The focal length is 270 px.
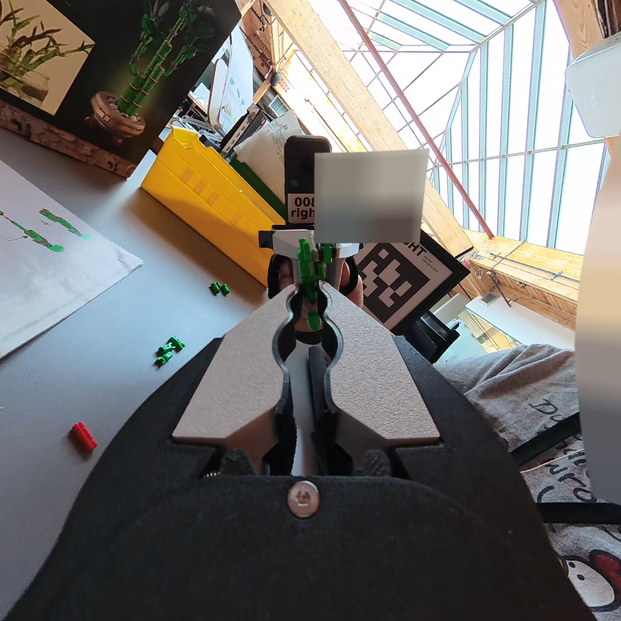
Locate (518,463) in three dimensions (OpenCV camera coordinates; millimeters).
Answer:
(221, 162, 288)

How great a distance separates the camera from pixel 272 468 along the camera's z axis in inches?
8.68

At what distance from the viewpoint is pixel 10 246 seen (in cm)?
18.5

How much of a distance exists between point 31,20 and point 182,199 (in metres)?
0.219

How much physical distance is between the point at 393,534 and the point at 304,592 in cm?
1.6

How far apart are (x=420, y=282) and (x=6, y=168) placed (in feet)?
2.184

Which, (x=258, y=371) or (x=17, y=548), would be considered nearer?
(x=258, y=371)

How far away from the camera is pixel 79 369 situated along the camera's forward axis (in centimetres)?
16.4

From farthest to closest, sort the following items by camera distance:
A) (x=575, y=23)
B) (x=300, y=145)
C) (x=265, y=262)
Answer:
(x=575, y=23) → (x=265, y=262) → (x=300, y=145)

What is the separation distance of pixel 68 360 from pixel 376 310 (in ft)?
1.998

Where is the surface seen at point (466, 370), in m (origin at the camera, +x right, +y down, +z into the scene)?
(0.247, 0.094, 0.427)

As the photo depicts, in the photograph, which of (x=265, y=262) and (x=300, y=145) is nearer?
(x=300, y=145)

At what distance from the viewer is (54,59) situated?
25.3 cm

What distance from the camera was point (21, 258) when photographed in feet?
0.606

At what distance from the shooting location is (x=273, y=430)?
7.1 cm

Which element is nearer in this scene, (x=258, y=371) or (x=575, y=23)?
(x=258, y=371)

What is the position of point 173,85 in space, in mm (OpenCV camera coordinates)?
(-174, -287, 345)

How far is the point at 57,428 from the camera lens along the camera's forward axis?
136 mm

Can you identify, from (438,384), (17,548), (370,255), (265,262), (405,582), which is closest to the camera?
(405,582)

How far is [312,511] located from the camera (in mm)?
50

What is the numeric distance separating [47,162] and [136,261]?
0.462 ft

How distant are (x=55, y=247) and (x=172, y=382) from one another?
0.723 ft

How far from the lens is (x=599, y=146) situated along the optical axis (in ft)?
13.143
